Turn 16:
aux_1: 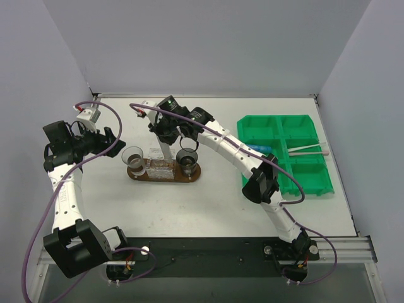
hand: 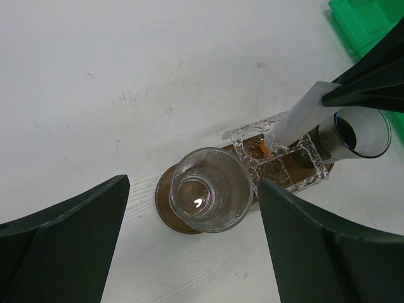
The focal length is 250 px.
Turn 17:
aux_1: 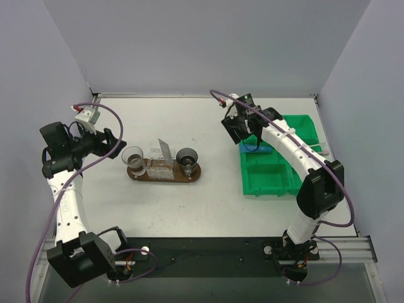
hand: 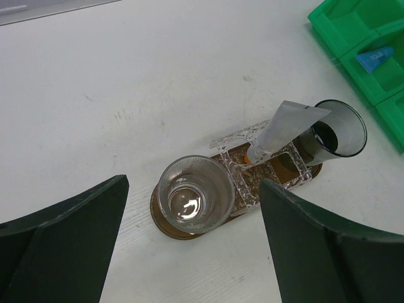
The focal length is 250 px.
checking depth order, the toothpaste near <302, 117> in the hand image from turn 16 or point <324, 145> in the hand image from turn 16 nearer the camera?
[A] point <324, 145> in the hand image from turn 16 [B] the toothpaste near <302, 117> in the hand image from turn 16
[B] the toothpaste near <302, 117> in the hand image from turn 16
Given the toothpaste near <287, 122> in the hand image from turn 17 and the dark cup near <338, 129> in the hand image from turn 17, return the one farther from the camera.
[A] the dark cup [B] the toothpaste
[A] the dark cup
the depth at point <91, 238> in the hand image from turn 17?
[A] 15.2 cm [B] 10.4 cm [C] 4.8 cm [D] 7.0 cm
[B] 10.4 cm
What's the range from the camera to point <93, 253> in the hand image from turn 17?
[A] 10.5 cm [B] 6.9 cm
[A] 10.5 cm
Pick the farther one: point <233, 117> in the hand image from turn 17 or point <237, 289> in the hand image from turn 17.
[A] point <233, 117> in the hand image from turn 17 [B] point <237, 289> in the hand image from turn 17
[A] point <233, 117> in the hand image from turn 17
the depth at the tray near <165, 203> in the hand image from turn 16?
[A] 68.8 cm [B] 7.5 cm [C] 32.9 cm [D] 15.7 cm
[C] 32.9 cm
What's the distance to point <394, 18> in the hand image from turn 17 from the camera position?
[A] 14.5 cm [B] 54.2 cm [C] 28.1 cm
[B] 54.2 cm
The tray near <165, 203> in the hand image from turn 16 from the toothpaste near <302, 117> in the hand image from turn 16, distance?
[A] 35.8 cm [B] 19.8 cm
[B] 19.8 cm
